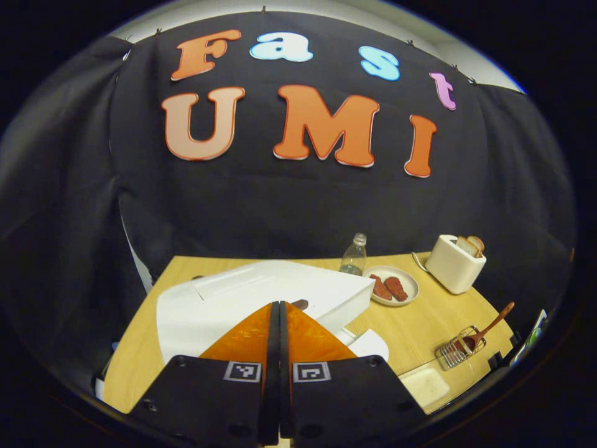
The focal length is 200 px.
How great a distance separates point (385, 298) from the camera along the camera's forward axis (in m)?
0.498

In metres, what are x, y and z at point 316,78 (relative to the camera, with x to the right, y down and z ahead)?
(0.081, -0.572, 0.512)

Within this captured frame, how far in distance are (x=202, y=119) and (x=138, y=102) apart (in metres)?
0.357

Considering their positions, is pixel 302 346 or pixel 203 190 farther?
pixel 203 190

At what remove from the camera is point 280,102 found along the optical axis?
0.543 meters

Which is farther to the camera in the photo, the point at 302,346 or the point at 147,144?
the point at 147,144

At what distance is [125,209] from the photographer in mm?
629

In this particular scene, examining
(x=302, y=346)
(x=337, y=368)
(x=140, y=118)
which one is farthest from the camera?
(x=140, y=118)

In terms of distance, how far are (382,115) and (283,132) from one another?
38.2 cm

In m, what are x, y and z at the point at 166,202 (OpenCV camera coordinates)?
(-0.540, -0.104, 0.686)

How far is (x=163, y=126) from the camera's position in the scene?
541 millimetres

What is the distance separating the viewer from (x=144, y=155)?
1.904 ft

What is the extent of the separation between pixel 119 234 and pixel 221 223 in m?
0.502

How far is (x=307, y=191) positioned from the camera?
693 millimetres

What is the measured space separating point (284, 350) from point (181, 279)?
59.2 cm

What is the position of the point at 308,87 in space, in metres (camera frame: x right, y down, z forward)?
(0.047, -0.523, 0.525)

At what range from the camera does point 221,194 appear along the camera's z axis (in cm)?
67.0

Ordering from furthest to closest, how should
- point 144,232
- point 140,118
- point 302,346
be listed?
point 144,232, point 140,118, point 302,346

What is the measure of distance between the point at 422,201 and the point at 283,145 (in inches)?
25.47

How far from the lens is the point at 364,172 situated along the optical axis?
2.232 ft

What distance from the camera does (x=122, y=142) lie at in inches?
20.12

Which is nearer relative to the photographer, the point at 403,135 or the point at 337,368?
the point at 337,368

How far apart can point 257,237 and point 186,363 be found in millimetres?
710
